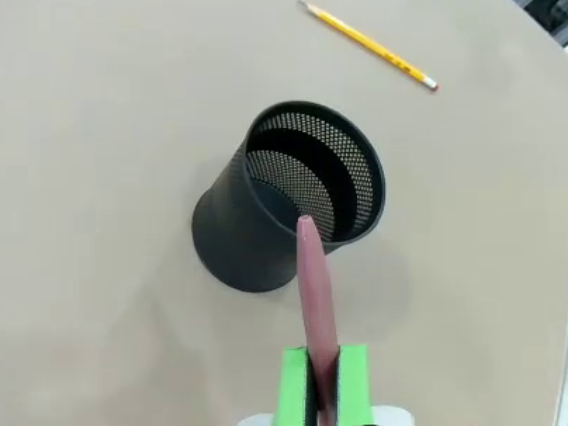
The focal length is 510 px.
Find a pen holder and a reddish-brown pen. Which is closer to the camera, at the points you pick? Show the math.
Pen holder: pixel (290, 200), depth ≈ 33.4 cm
Reddish-brown pen: pixel (318, 304), depth ≈ 13.8 cm
Comparison: 13.8 < 33.4
Closer to the camera: reddish-brown pen
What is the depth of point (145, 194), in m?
0.315
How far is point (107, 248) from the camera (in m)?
0.294
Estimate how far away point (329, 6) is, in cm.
45.6
